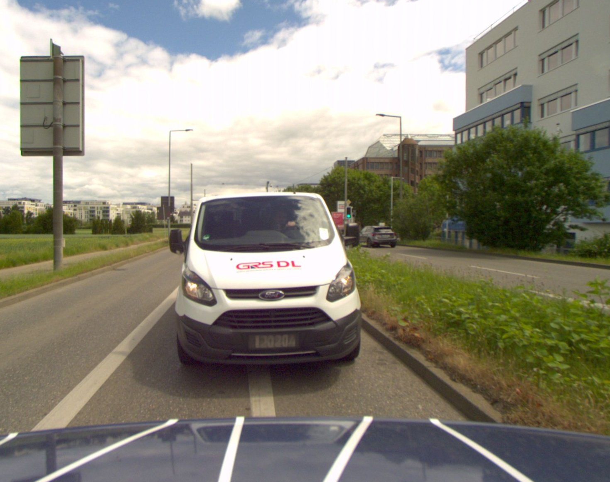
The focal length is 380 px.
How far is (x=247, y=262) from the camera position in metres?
3.79

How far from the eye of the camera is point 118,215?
6528 centimetres

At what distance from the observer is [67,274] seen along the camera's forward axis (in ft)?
35.1

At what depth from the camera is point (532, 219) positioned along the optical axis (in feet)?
60.9

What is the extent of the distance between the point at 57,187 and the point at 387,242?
18.4 m

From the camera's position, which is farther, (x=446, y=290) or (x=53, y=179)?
(x=53, y=179)

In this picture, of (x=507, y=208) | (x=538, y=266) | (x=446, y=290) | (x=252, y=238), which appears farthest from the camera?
(x=507, y=208)

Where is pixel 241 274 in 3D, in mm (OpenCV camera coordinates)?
(-652, 325, 3653)

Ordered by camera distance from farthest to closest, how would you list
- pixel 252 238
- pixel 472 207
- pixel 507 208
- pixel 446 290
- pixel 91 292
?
pixel 472 207
pixel 507 208
pixel 91 292
pixel 446 290
pixel 252 238

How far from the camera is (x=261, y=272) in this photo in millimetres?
3697

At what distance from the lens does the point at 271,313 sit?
3.29 metres

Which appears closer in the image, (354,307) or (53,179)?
(354,307)

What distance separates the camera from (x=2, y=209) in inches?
2465

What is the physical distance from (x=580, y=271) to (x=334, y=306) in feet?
44.0

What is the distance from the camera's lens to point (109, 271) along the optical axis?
12564 millimetres

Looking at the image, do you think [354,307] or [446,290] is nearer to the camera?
[354,307]

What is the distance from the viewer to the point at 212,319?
3.26 m

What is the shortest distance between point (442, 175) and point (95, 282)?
1856cm

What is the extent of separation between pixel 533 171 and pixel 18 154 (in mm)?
19868

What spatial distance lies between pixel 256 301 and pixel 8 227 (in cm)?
8040

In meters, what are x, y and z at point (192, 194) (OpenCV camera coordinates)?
(-17.72, -7.15, 55.86)

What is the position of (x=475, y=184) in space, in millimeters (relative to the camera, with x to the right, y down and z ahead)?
(7898, -2753, 19894)

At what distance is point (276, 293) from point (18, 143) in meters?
12.9
